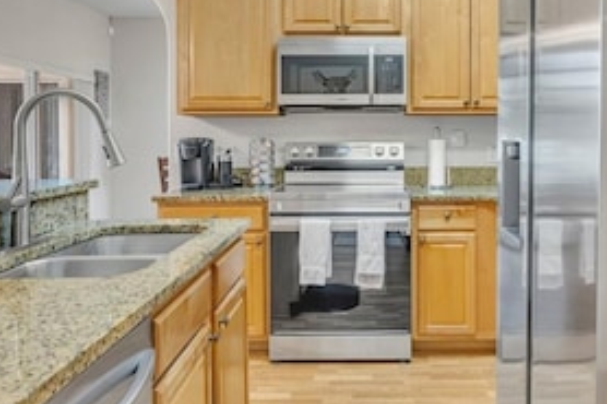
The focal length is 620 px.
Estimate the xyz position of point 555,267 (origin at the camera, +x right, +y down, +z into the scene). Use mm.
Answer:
(637, 163, 1514)

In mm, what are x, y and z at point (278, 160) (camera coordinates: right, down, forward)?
(-145, -281, 4062)

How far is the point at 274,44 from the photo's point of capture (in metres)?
3.68

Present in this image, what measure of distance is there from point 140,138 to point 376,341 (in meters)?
4.44

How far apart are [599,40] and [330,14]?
2.63 m

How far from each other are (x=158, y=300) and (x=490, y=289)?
2.44m

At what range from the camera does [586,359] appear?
1.31 m

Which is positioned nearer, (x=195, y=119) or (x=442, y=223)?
(x=442, y=223)

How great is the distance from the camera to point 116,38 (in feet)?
23.2

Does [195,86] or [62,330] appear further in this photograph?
[195,86]

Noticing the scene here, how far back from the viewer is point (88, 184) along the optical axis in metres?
2.34

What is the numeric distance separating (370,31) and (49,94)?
86.4 inches

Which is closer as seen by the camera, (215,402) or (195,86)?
(215,402)

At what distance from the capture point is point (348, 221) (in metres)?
3.35

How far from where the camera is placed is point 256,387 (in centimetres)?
321

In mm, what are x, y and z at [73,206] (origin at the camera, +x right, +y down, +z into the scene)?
(-796, 3, 2334)

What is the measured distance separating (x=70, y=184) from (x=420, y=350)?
7.00 ft

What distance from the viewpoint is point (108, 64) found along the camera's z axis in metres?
7.01

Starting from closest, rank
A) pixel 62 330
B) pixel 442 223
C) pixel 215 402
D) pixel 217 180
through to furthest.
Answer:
pixel 62 330, pixel 215 402, pixel 442 223, pixel 217 180

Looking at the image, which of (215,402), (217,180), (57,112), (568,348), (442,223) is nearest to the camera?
(568,348)

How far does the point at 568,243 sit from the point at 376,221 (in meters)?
1.95

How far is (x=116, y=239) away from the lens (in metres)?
2.19

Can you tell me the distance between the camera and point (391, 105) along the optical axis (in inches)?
143
